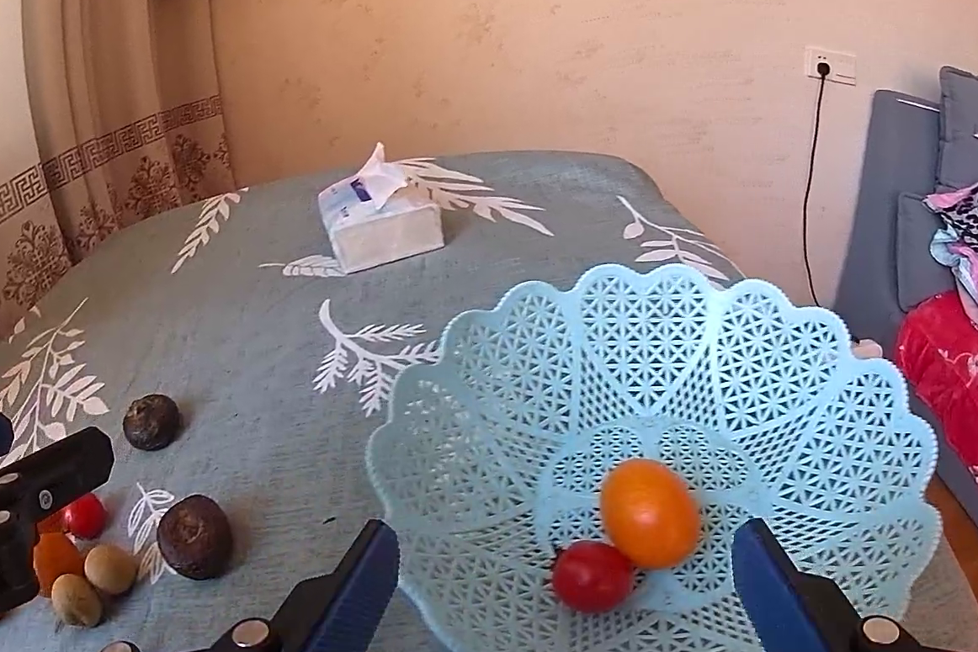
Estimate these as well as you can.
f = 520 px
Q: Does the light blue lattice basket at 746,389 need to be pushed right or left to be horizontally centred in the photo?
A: Left.
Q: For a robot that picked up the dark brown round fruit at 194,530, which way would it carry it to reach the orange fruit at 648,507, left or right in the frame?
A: Right.
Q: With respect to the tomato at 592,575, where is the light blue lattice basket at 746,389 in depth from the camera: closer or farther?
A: Farther.
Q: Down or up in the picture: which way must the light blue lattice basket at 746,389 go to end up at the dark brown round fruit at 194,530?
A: Down.
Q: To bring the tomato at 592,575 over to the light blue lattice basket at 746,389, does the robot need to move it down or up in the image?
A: Up.
